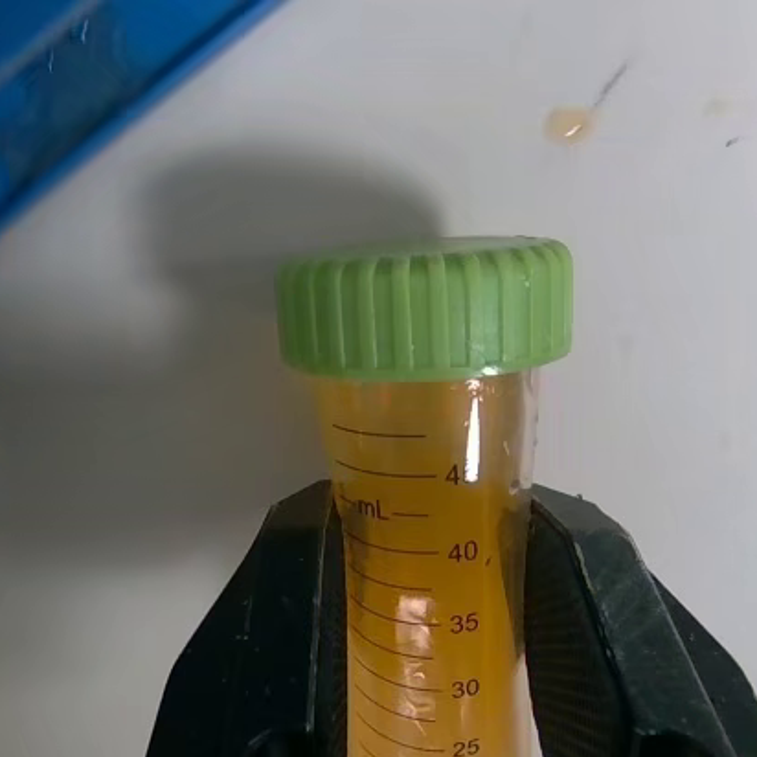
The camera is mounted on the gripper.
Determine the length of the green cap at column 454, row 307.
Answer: Maybe 3.3 cm.
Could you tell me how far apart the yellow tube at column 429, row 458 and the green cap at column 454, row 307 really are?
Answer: approx 1.8 cm
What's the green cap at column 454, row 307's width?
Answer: roughly 1.4 cm
